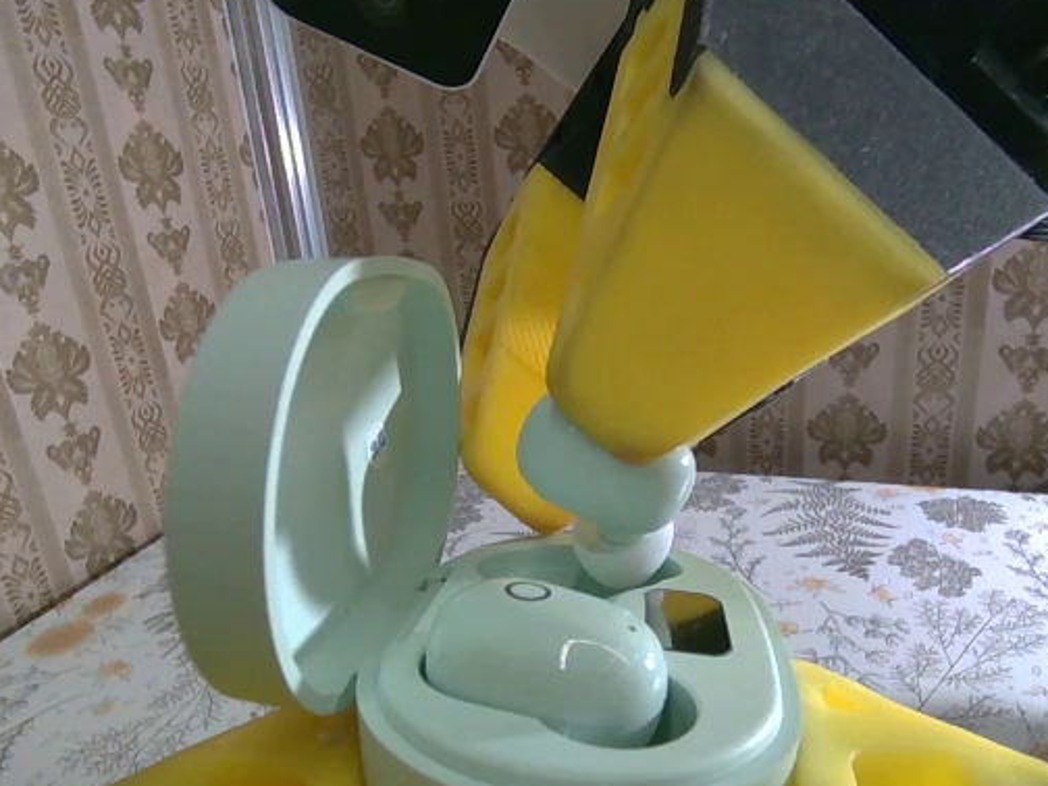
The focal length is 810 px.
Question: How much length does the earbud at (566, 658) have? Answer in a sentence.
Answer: It's 2.3 cm long.

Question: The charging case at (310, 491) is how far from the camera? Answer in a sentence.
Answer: It's roughly 8.9 cm from the lens.

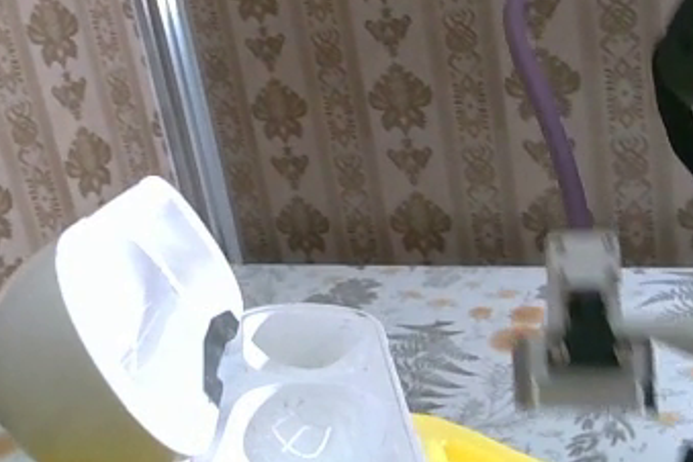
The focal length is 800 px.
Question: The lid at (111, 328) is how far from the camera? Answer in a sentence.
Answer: It's roughly 6.6 cm from the lens.

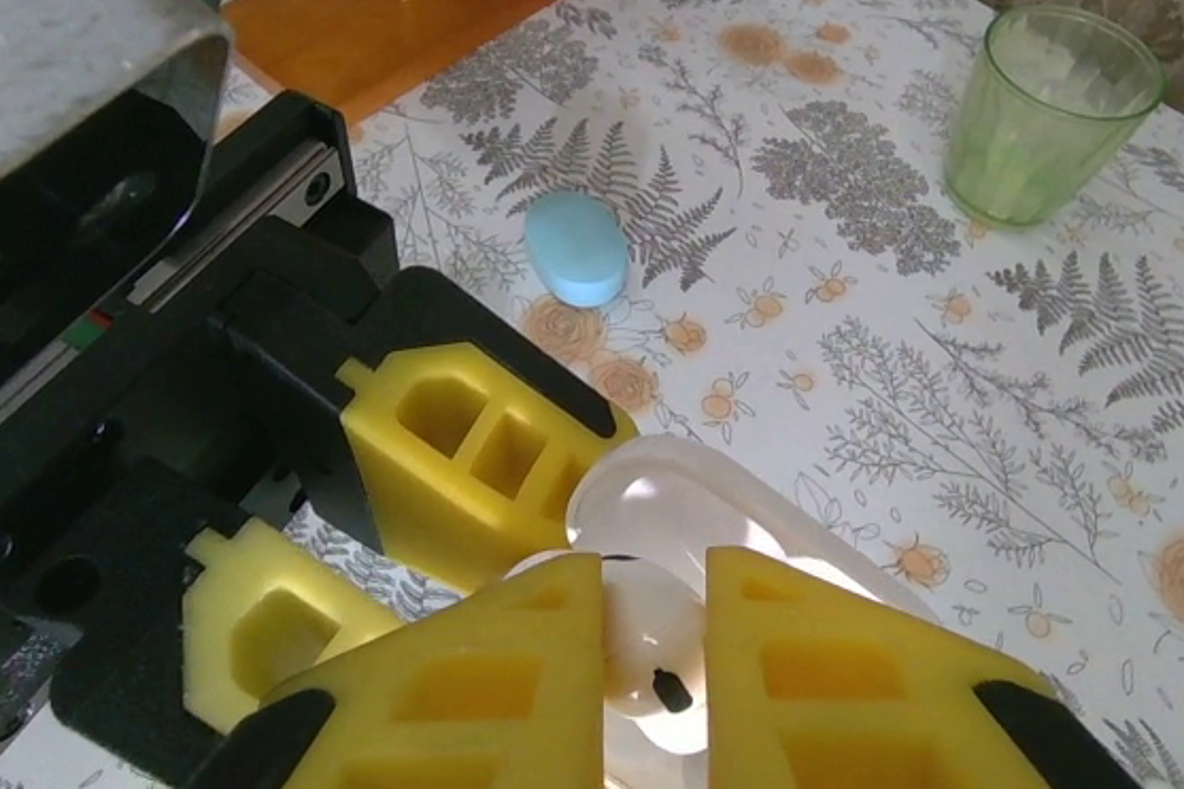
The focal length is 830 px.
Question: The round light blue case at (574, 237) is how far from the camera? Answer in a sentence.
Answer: It's roughly 38.8 cm from the lens.

